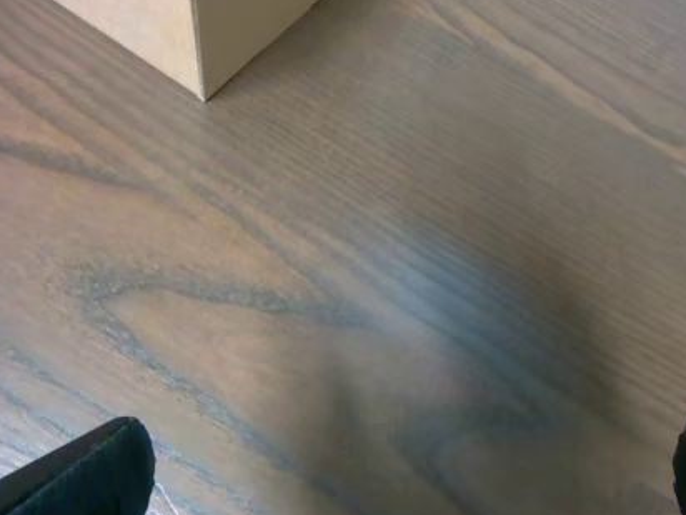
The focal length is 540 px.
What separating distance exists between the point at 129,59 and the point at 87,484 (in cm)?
22.7

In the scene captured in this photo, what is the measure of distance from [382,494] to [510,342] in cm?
8.5

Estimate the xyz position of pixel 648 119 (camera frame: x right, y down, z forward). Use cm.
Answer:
(18.5, -8.4, 30.7)

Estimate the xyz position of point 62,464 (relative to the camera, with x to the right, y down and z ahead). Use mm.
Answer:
(-39, 29, 81)

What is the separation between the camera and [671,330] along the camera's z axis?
0.251 meters

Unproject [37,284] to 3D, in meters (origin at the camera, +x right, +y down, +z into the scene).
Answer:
(-0.113, 0.010, 0.217)

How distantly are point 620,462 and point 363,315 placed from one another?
5.07 inches

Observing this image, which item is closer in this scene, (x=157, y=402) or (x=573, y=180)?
(x=157, y=402)

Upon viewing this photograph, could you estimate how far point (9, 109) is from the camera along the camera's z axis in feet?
0.801

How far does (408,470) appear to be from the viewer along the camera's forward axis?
20.8cm

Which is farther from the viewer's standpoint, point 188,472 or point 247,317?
point 247,317

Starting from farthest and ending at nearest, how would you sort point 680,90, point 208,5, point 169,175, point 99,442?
point 680,90 → point 169,175 → point 208,5 → point 99,442

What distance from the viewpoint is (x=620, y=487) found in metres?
0.217

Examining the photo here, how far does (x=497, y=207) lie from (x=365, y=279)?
0.080 meters

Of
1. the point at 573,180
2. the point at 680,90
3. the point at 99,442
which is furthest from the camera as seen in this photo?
the point at 680,90

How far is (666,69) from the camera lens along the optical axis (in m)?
0.329

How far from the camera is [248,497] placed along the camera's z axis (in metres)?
0.197

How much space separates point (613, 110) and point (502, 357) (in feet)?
0.576

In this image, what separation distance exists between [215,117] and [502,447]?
0.194 m

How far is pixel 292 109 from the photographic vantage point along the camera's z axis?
0.877ft

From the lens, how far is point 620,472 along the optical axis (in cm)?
21.9

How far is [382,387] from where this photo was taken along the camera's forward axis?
0.220 m

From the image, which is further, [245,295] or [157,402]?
[245,295]
